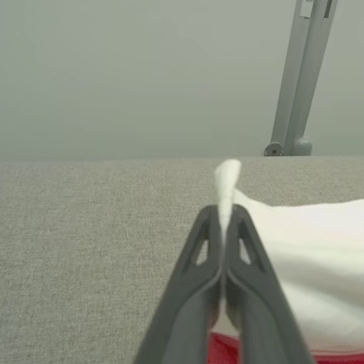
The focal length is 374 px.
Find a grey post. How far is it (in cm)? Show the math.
Position in the image: (307, 40)
Opposite edges: (289, 40), (326, 47)
Size in pixels = √((326 - 289)² + (47 - 40)²) = 38 px
Physical size ≈ 6.0 cm
Depth = focal length × physical size / size in pixels = 374 × 6.0 / 38 = 59.1 cm
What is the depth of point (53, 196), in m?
0.300
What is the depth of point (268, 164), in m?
0.383
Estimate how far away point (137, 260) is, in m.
0.248
